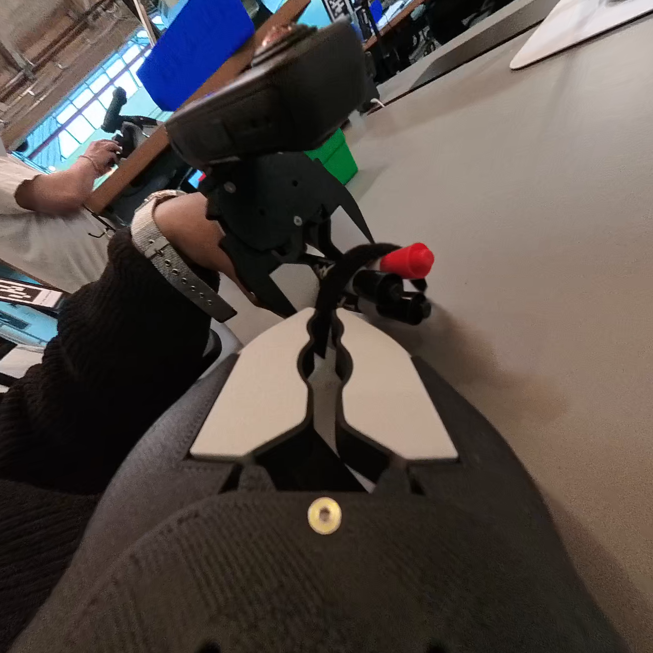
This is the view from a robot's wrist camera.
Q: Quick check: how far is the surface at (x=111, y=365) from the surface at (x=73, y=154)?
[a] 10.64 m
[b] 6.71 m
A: b
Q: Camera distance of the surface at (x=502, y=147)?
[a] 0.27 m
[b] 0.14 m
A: a
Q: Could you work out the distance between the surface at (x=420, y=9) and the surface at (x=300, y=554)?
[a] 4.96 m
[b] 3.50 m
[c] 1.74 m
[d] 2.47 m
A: d
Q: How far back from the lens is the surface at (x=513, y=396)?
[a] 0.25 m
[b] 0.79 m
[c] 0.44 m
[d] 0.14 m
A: d
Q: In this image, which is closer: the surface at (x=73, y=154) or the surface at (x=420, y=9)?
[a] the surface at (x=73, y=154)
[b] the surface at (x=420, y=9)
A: b
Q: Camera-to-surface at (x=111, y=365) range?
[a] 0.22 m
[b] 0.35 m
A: a
